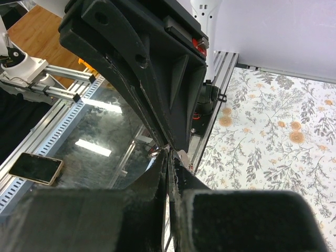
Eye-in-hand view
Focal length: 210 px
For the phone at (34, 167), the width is 8.4cm.
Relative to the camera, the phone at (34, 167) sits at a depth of 62.9cm.
